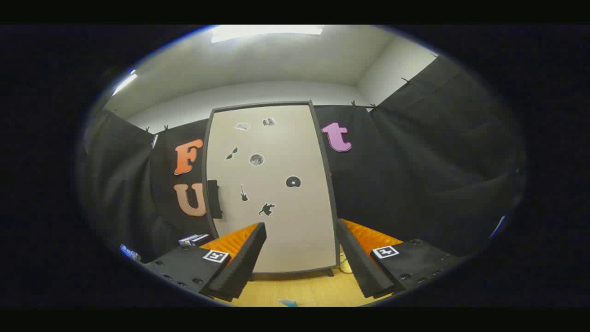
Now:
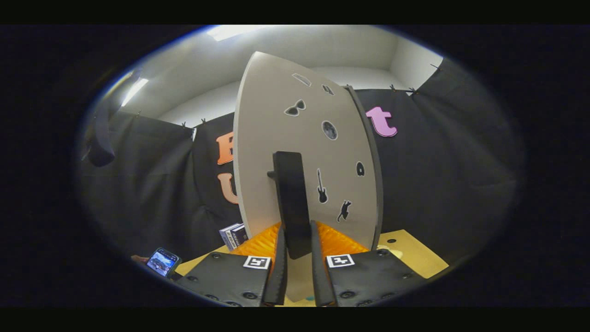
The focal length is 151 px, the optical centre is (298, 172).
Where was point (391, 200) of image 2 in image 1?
[346, 211]
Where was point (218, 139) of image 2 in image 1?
[177, 148]
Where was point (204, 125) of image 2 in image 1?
[166, 132]
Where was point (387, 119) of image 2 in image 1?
[343, 134]
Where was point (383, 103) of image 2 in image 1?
[341, 119]
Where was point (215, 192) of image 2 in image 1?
[172, 203]
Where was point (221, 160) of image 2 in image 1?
[178, 170]
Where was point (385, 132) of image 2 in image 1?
[339, 147]
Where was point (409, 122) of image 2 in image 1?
[364, 137]
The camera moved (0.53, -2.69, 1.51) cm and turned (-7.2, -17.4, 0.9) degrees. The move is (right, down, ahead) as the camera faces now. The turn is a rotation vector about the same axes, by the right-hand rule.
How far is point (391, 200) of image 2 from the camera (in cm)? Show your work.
In image 1: (346, 211)
Lens distortion: too large to triangulate
Estimated depth ≈ 85.1 cm
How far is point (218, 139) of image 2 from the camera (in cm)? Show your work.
In image 1: (177, 148)
Lens distortion: too large to triangulate
Estimated depth ≈ 113.9 cm
